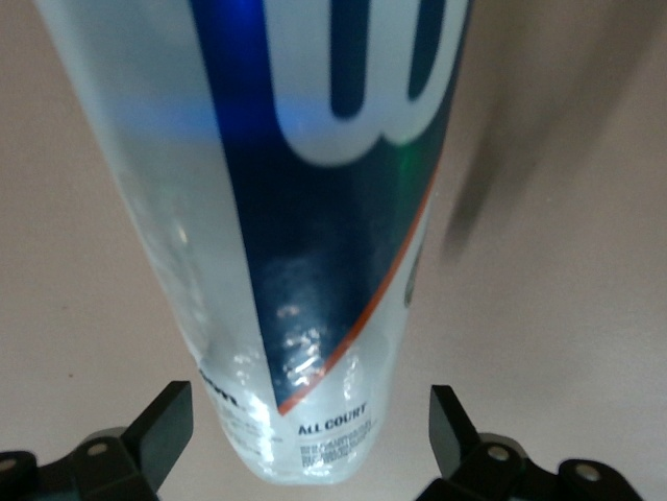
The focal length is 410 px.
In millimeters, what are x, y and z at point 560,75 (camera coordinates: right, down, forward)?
(67, -54, 120)

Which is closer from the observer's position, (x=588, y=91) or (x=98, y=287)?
(x=588, y=91)

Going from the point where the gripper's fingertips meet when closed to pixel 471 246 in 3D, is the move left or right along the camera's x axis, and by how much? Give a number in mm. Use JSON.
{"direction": "right", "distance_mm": 67}

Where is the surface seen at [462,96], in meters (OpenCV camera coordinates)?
(0.039, -0.049, 0.125)

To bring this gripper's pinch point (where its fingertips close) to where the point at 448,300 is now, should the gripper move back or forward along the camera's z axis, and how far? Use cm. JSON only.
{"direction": "forward", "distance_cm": 2.8}

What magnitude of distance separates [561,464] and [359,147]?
0.310 ft

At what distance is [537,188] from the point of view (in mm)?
148

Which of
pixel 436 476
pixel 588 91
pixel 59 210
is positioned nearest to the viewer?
pixel 588 91

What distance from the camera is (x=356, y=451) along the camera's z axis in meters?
0.145

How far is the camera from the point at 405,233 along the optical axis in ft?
0.267

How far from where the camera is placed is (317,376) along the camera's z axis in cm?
10.1

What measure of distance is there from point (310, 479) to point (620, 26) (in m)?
0.177

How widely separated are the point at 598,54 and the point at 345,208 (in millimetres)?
102

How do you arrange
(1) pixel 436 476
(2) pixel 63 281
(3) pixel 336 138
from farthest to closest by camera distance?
1. (1) pixel 436 476
2. (2) pixel 63 281
3. (3) pixel 336 138

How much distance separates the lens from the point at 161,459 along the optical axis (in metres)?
0.125

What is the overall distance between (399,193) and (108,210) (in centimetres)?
12.9

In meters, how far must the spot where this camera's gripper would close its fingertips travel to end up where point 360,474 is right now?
0.238

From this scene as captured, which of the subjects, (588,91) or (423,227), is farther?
(588,91)

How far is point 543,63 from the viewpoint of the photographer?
11.8cm

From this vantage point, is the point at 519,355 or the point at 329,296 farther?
the point at 519,355

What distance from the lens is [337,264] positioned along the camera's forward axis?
0.247ft

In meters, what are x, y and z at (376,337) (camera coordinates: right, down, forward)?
(0.010, 0.020, 0.100)

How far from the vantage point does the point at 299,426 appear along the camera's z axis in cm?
11.8

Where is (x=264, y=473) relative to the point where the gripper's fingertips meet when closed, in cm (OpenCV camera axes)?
(-1.7, 2.0, -1.3)

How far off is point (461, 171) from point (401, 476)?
0.318 meters

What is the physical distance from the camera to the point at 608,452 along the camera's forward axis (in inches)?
12.72

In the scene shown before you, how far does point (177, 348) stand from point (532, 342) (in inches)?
7.58
